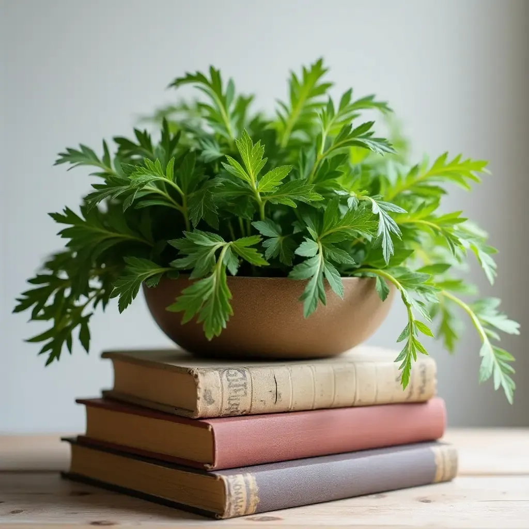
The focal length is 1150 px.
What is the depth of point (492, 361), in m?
0.734
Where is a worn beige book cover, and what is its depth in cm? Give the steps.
Pixel: (266, 383)
Endpoints: (105, 393), (435, 380)
Span in pixels = sqrt((435 - 105)**2 + (393 - 380)**2) = 330 px
True span ~ 20.7 cm
Distance from the camera = focal length * true span / span in pixels = 1150 * 20.7 / 330 = 72.1 cm
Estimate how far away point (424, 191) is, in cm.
76.7
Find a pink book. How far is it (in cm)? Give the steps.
Pixel: (260, 432)
Endpoints: (80, 437), (442, 429)
Span in pixels = sqrt((442 - 80)**2 + (437 - 429)**2) = 362 px
True span ~ 22.6 cm
Distance from the camera = focal length * true span / span in pixels = 1150 * 22.6 / 362 = 71.8 cm
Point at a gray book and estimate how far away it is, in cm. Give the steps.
Pixel: (264, 479)
Endpoints: (65, 476), (454, 473)
Span in pixels = sqrt((454 - 65)**2 + (476 - 473)**2) = 389 px
True span ~ 24.1 cm
Distance from the camera = focal length * true span / span in pixels = 1150 * 24.1 / 389 = 71.2 cm
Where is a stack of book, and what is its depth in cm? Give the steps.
Pixel: (263, 432)
Endpoints: (67, 439), (442, 426)
Span in pixels = sqrt((442 - 67)**2 + (439 - 426)**2) = 375 px
True span ~ 23.4 cm
Distance from the camera = focal length * true span / span in pixels = 1150 * 23.4 / 375 = 71.8 cm
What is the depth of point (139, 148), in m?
0.753
